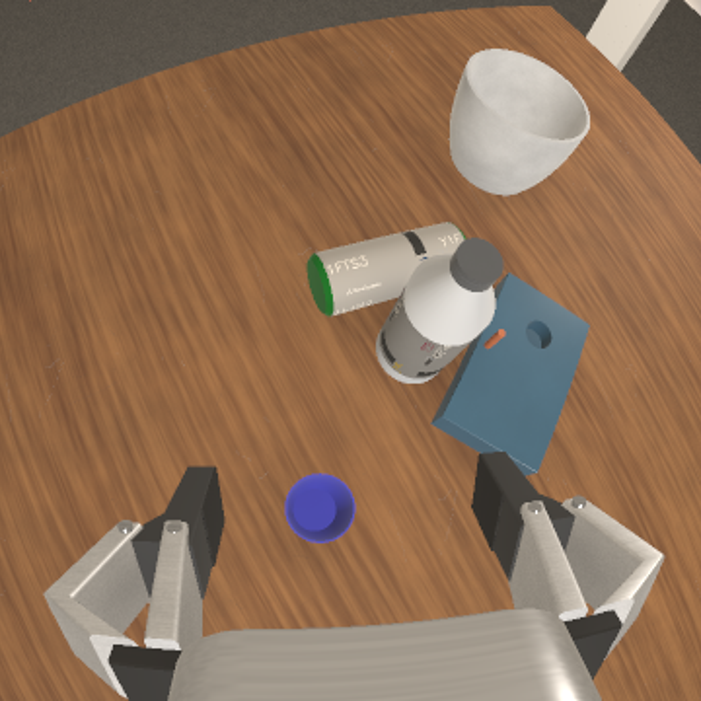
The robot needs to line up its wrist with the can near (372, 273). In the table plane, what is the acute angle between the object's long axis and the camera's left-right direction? approx. 21°
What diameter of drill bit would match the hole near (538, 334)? approx. 2.7 cm
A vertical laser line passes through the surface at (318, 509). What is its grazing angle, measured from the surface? approx. 90°
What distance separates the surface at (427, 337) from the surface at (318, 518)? approx. 15.7 cm
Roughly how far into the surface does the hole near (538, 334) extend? approx. 1.9 cm
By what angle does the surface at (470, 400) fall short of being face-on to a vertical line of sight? approx. 0°
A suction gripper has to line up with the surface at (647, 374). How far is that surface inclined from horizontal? approx. 0°
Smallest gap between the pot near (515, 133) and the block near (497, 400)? approx. 10.1 cm
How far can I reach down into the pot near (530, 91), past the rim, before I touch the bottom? approx. 10.7 cm
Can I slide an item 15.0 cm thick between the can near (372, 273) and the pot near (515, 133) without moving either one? nope
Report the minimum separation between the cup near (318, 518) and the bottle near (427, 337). approx. 10.2 cm
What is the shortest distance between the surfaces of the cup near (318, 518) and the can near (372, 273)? approx. 12.9 cm
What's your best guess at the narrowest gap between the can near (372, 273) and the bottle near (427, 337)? approx. 1.0 cm
